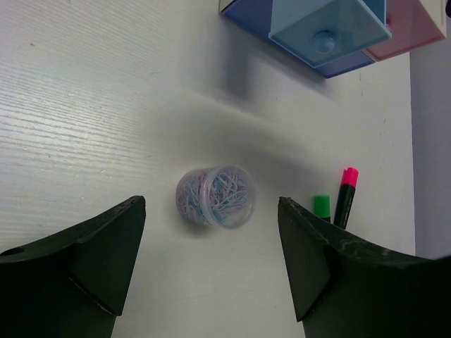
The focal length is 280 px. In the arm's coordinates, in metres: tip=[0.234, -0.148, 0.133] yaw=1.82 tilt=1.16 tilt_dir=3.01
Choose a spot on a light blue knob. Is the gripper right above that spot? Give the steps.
Light blue knob: pixel (325, 41)
Going straight down, the gripper lands at: (124, 204)
Error right in the image ~ 0.120 m
Error up in the image ~ 0.141 m
Image right, in the arm's axes = (cos(yaw), sin(yaw)) = (cos(1.82), sin(1.82)) = (-0.247, 0.969)
Image up, in the arm's axes = (-sin(yaw), cos(yaw)) = (-0.969, -0.247)
Move = error right * image right + error up * image up = 0.120 * (-0.247, 0.969) + 0.141 * (-0.969, -0.247) = (-0.166, 0.081) m
New position = tip + move = (0.234, -0.148) + (-0.166, 0.081) = (0.068, -0.067) m
Length of the move = sqrt((-0.166)**2 + 0.081**2) = 0.185 m
Lined up (within 0.02 m)? 0.185 >= 0.02, so no
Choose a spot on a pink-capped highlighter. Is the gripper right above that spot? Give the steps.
Pink-capped highlighter: pixel (349, 177)
Going straight down, the gripper lands at: (124, 204)
Error right in the image ~ 0.369 m
Error up in the image ~ 0.048 m
Image right, in the arm's axes = (cos(yaw), sin(yaw)) = (cos(1.82), sin(1.82)) = (-0.247, 0.969)
Image up, in the arm's axes = (-sin(yaw), cos(yaw)) = (-0.969, -0.247)
Move = error right * image right + error up * image up = 0.369 * (-0.247, 0.969) + 0.048 * (-0.969, -0.247) = (-0.138, 0.346) m
New position = tip + move = (0.234, -0.148) + (-0.138, 0.346) = (0.096, 0.198) m
Length of the move = sqrt((-0.138)**2 + 0.346**2) = 0.373 m
Lined up (within 0.02 m)? 0.373 >= 0.02, so no
